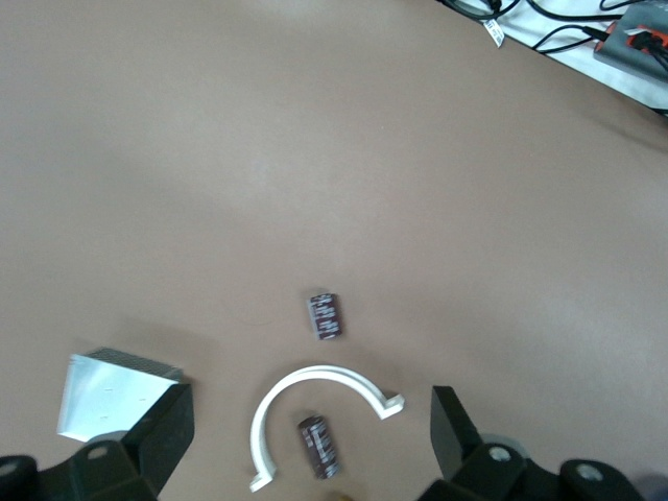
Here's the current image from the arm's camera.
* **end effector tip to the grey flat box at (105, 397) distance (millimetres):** 402
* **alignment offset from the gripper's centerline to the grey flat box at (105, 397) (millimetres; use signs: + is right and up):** -255, -126
